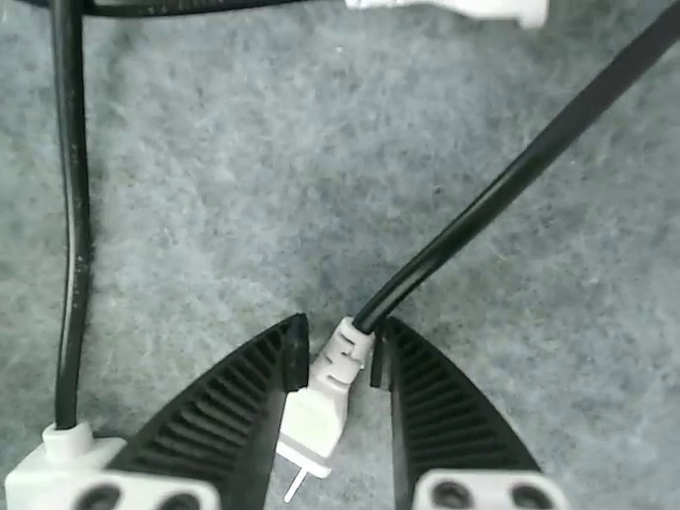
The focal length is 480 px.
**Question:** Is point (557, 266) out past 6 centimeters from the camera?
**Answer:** Yes

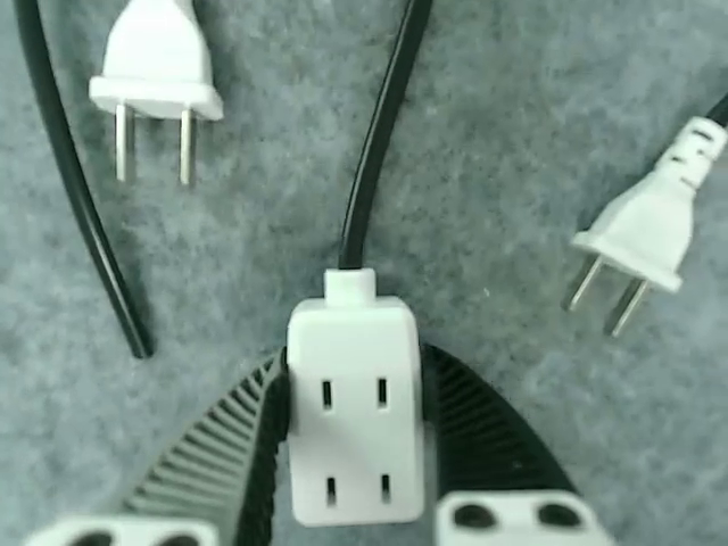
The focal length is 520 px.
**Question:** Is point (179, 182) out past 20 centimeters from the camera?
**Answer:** No

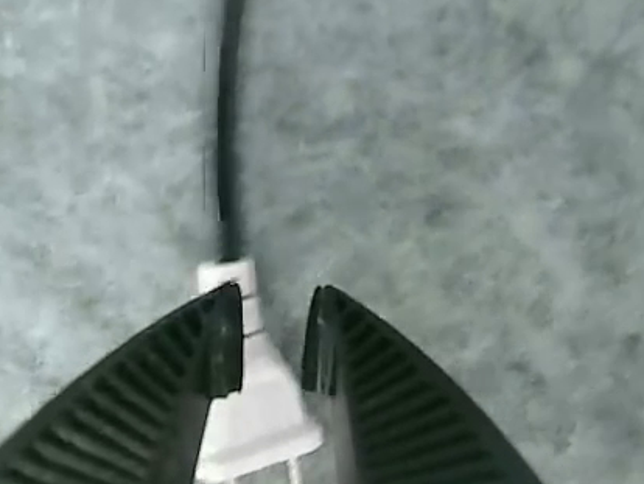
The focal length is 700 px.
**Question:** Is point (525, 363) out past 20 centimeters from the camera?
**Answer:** No

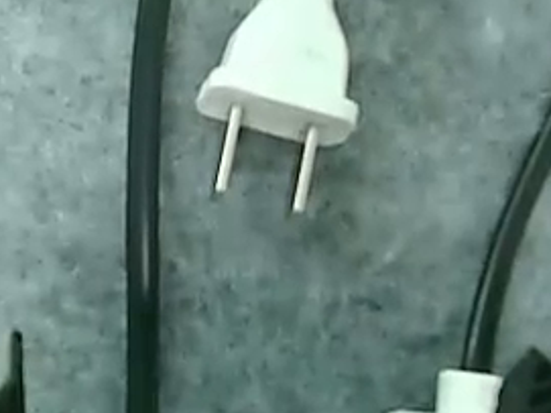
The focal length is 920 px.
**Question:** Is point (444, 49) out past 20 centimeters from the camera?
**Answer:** No

